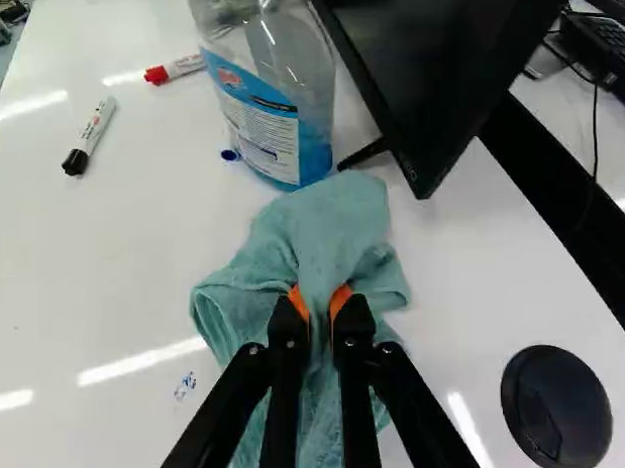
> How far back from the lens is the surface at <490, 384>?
6.9 in.
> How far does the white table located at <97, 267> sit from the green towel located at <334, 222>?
8.6 in.
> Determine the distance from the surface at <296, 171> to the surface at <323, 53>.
3.4 in.
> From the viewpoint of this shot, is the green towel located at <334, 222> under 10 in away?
Yes.
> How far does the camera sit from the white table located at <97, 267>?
8.6 in.
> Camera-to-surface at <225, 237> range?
9.2 in.
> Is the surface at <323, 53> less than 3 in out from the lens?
No.
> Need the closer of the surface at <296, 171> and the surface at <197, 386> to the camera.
The surface at <197, 386>.
